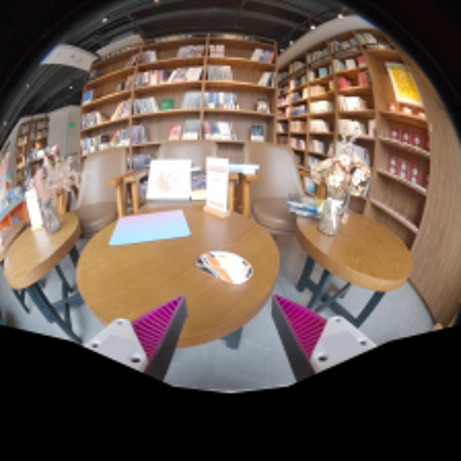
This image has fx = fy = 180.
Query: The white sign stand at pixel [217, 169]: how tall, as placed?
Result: 19.2 centimetres
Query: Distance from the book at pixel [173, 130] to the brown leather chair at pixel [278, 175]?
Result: 150.3 centimetres
